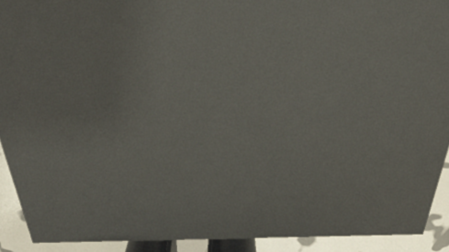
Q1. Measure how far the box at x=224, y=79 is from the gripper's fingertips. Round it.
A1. 3 in

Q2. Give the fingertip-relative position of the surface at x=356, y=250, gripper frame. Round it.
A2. Right: 2 in, then down: 1 in, then forward: 0 in

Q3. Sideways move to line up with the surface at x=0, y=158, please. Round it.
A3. Left: 2 in

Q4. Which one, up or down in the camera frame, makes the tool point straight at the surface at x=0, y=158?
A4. Up

